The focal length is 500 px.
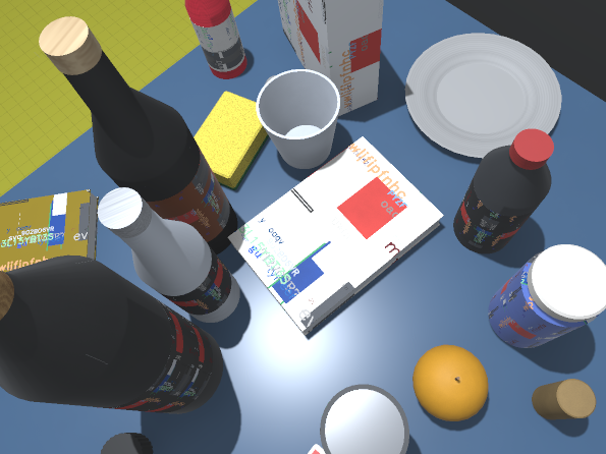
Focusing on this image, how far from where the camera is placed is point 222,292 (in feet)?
1.57

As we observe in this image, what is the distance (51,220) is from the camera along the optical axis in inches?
22.57

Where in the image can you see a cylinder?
[564,400]

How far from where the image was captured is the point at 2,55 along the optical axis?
1526 millimetres

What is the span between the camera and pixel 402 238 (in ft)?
1.70

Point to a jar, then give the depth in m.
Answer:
[551,296], 0.374 m

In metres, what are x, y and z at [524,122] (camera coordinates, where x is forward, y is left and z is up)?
(0.575, -0.260, 0.123)

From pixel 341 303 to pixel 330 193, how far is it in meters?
0.12

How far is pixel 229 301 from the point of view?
50.8cm

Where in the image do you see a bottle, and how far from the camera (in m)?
(78, 336), 0.272 m

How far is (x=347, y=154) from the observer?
561mm

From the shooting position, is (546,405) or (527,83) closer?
(546,405)

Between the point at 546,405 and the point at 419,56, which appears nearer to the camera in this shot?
the point at 546,405

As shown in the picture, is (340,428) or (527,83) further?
(527,83)

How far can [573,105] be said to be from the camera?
0.59m

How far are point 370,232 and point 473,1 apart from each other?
0.50 m

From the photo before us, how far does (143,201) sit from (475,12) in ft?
2.28

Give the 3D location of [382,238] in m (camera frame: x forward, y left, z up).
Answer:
(0.519, -0.084, -0.012)

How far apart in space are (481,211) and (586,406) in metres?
0.18

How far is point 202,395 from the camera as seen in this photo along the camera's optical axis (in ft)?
1.55
